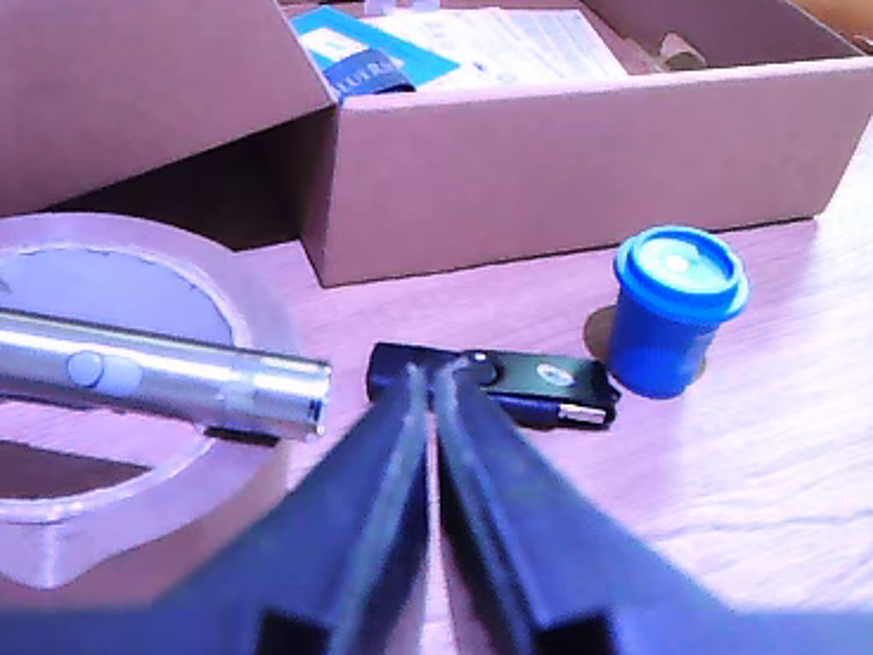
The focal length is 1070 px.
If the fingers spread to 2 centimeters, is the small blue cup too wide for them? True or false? True.
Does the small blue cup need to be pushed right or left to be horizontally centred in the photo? Left.
